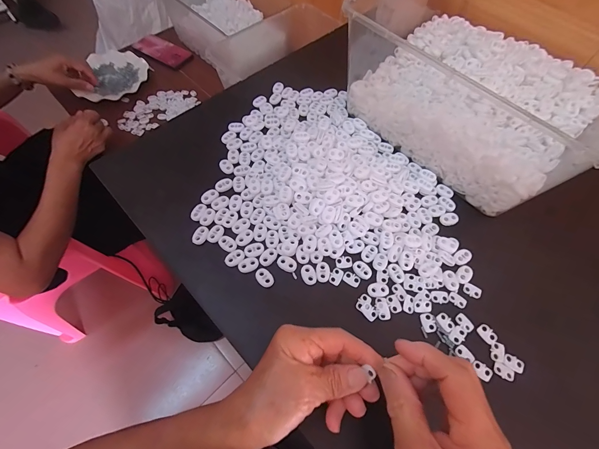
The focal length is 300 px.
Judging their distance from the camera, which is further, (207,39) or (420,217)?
(207,39)

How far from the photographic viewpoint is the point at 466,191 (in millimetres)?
372

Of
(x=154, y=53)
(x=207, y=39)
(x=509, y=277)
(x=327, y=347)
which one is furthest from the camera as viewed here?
(x=154, y=53)

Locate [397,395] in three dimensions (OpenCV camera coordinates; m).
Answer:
(0.069, 0.121, 0.211)

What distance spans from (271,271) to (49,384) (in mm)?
1227

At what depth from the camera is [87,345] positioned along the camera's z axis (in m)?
1.029

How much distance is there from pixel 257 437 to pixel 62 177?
620mm

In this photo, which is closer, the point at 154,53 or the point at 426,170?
the point at 426,170

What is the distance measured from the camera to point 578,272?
344mm

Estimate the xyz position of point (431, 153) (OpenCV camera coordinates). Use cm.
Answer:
(16.5, -8.9, 37.3)

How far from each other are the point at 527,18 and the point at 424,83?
0.201 m

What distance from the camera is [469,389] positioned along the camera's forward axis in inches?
7.07

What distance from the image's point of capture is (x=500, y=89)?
39.7cm

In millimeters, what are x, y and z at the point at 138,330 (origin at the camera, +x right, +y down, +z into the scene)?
(-577, 380, 1067)

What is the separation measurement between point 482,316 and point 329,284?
16.5 centimetres

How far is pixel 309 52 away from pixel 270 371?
526 millimetres

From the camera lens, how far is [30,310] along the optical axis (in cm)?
82.9

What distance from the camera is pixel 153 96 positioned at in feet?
2.474

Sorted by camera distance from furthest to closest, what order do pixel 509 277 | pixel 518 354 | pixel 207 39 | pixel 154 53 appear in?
pixel 154 53 → pixel 207 39 → pixel 509 277 → pixel 518 354

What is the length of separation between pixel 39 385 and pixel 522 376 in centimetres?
142.2

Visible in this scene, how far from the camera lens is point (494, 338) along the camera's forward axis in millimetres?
306

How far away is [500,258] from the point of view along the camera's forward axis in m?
0.350

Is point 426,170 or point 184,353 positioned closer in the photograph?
point 426,170
